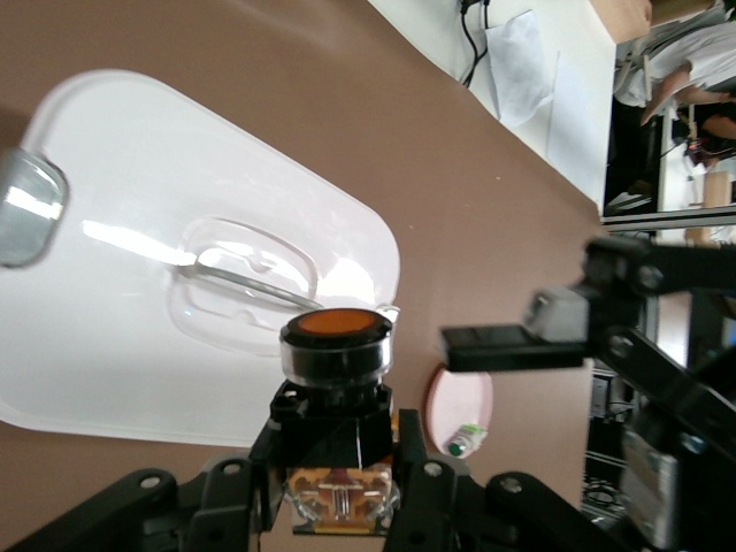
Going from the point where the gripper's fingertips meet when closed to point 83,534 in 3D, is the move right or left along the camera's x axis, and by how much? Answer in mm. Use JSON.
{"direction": "left", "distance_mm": 50}

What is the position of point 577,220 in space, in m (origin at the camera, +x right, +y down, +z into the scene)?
(0.548, -0.161, 1.178)

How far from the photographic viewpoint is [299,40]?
0.556 metres

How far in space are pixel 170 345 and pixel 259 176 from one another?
0.474ft

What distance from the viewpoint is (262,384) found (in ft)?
1.169

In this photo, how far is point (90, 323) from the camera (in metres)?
0.271

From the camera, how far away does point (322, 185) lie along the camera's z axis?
39.7 centimetres

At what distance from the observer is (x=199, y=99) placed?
0.471 meters

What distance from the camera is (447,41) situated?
77.0cm

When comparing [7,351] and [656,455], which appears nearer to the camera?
[656,455]

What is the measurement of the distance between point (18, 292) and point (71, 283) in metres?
0.025

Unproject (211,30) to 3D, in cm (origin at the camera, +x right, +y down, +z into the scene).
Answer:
(-17.4, -27.1, 47.8)

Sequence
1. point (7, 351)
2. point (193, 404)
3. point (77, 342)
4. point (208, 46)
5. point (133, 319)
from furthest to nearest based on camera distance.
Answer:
1. point (208, 46)
2. point (193, 404)
3. point (133, 319)
4. point (77, 342)
5. point (7, 351)

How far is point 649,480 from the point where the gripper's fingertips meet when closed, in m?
0.129

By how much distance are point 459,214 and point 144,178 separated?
0.595 metres

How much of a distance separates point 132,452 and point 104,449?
0.086 ft

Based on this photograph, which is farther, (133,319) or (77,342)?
(133,319)

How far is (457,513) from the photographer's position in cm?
10.6

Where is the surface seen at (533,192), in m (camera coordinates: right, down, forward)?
(0.362, -0.198, 0.997)

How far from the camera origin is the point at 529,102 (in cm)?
95.4

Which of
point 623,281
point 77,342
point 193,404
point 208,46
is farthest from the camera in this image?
point 208,46

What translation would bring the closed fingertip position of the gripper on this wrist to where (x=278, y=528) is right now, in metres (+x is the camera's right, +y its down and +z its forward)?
(-0.095, 0.220, 0.340)

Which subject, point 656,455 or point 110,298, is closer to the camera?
point 656,455

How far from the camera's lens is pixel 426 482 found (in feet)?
0.367

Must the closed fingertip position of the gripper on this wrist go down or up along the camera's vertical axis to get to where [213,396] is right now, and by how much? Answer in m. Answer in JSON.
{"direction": "down", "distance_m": 0.023}

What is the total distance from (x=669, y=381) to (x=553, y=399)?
98.9 cm

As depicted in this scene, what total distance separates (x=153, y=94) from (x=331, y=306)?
0.216 meters
